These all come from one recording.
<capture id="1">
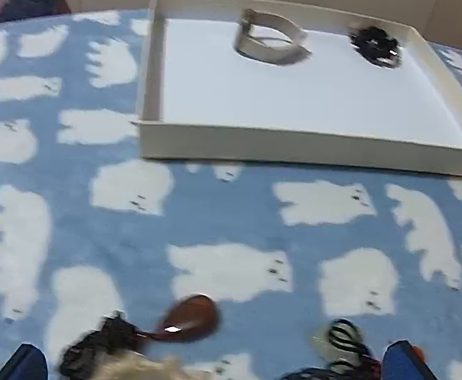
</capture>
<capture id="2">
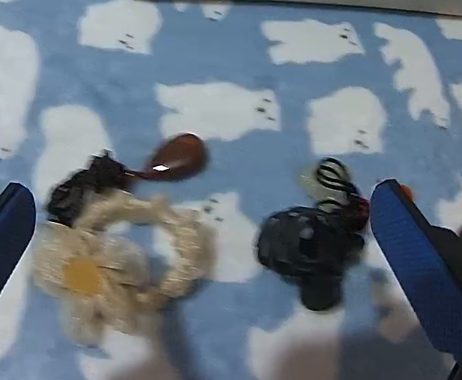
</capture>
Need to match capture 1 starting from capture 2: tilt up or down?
up
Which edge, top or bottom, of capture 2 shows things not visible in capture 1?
bottom
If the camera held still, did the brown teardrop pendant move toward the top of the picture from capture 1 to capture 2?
yes
